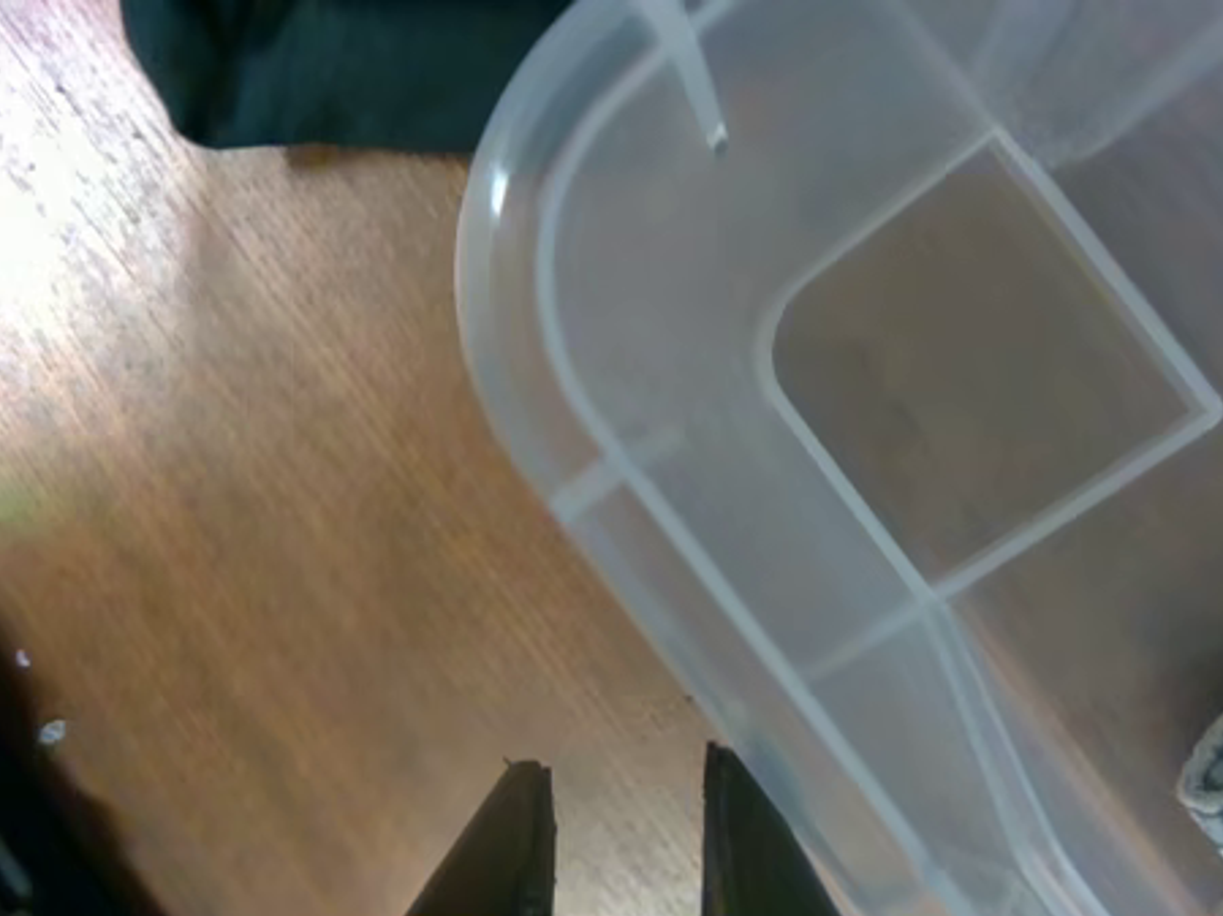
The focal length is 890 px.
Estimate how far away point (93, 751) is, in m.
0.26
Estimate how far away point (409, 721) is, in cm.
23.4
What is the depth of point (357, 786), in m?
0.24
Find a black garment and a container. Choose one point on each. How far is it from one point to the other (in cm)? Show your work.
Black garment: pixel (346, 72), depth ≈ 19.9 cm
Container: pixel (835, 371), depth ≈ 20.0 cm
Difference across the image ≈ 13.0 cm
Depth difference = 20.0 - 19.9 = 0.1 cm
Distance = √(difference across the image² + depth difference²) = √(13.0² + 0.1²) = 13.0 cm
